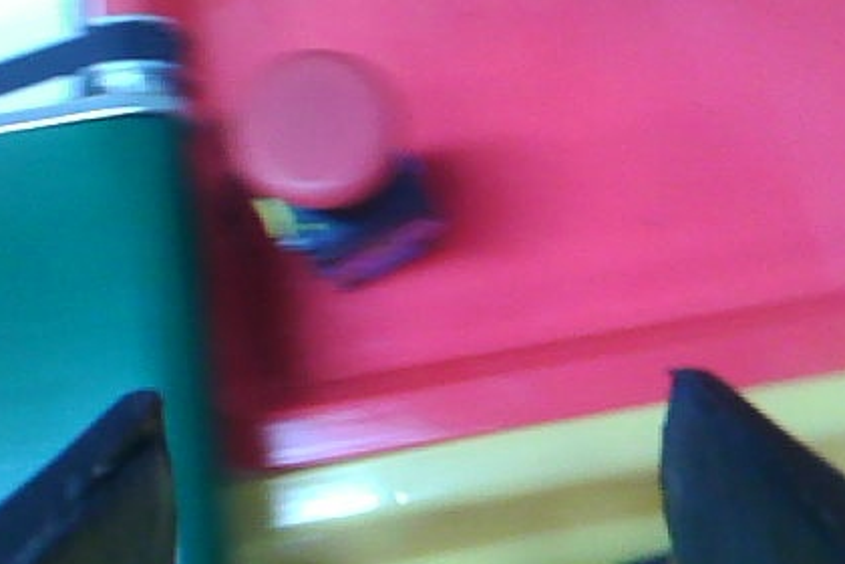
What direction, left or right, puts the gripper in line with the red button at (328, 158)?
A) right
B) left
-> B)
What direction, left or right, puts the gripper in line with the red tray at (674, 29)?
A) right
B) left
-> A)
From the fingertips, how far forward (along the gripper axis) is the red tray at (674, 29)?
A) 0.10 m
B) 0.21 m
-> B)
